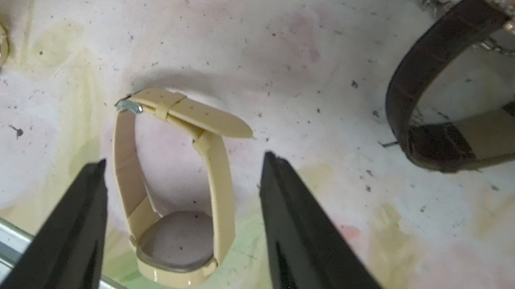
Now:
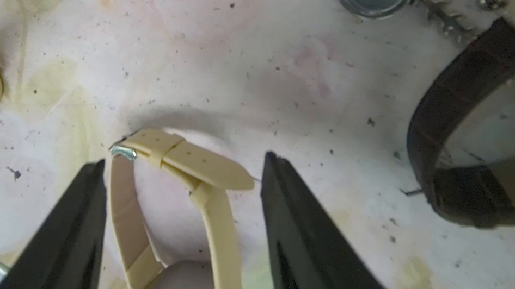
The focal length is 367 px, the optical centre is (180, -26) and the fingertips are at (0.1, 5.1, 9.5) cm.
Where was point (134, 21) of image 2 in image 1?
out of view
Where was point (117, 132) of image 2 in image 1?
[121, 92]
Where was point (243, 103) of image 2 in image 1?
[240, 66]
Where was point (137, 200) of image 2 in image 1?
[137, 156]
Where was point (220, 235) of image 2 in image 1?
[218, 180]
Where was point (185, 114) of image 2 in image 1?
[186, 76]
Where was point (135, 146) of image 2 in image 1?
[141, 101]
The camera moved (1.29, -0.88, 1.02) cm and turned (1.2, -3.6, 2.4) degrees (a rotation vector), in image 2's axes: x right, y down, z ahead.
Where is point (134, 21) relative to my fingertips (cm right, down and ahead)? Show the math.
In image 1: out of view, so can't triangulate
Estimated depth: about 15.6 cm
Right of the camera = (x - centre x) * depth / focal length = (134 - 180) * 15.6 / 367 = -2.0 cm
Down from the camera = (y - centre y) * depth / focal length = (21 - (-26)) * 15.6 / 367 = 2.0 cm
Offset = (right, down, depth) - fingertips = (-2.0, 2.0, 15.6) - (0.1, 5.1, 9.5) = (-2.1, -3.1, 6.1) cm
Between the fingers? no
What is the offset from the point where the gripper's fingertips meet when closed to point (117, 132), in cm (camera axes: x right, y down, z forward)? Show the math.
In image 1: (121, 92)
Lens distortion: small
With the camera's turn undone = (121, 92) rotated by (-1.2, 3.6, -2.4) degrees = (149, 101)
Shift in x = 149 - 117 = 32 px
Pixels from centre = 149 - 180 = -31 px
Depth = (focal length * move right - pixels from centre * move ahead) / shift = (367 * 1.29 - (-31) * 1.02) / 32 = (473.43 - (-31.62)) / 32 = 505.05 / 32 = 15.8 cm
Right of the camera: about -2.7 cm
Down from the camera: about 6.4 cm
Offset = (right, down, depth) - fingertips = (-2.7, 6.4, 15.8) - (0.1, 5.1, 9.5) = (-2.8, 1.3, 6.3) cm
Between the fingers? no
